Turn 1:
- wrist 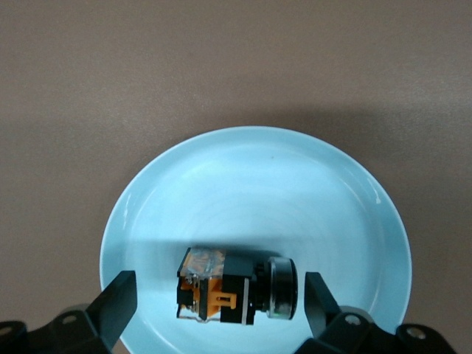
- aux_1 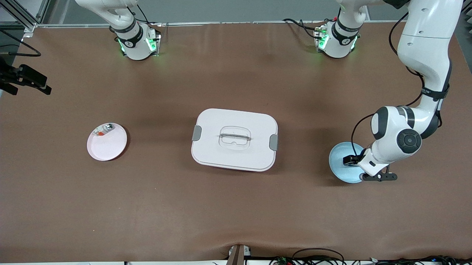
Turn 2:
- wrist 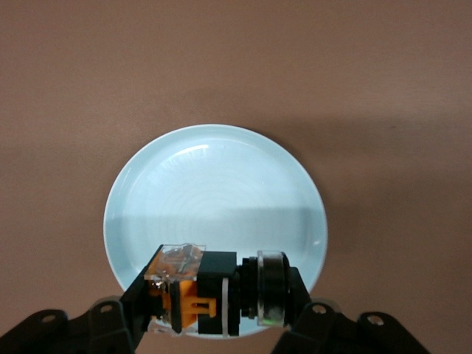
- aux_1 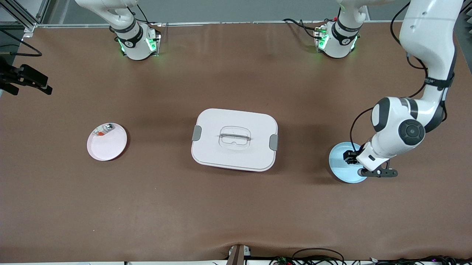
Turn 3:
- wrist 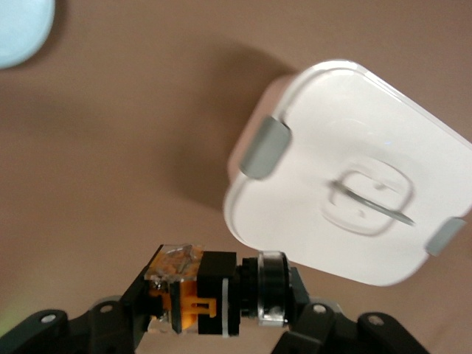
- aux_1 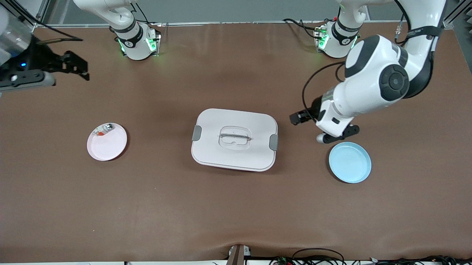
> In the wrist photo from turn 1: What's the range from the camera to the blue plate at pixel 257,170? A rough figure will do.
It's about 7 inches away.
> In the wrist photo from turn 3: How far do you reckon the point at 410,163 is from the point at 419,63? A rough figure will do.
Somewhere around 8 inches.
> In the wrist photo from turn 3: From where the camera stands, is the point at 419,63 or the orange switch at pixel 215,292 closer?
The closer one is the orange switch at pixel 215,292.
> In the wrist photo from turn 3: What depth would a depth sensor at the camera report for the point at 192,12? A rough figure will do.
The point at 192,12 sits about 14 inches away.
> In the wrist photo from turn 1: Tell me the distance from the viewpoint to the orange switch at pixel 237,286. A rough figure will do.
It's 6 inches away.
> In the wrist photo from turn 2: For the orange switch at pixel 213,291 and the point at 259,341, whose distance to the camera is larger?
It would be the point at 259,341.
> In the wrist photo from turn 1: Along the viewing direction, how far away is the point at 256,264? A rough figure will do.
7 inches.
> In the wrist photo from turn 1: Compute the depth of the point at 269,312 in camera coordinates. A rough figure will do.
The point at 269,312 sits about 6 inches away.
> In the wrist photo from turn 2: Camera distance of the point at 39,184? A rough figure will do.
10 inches from the camera.
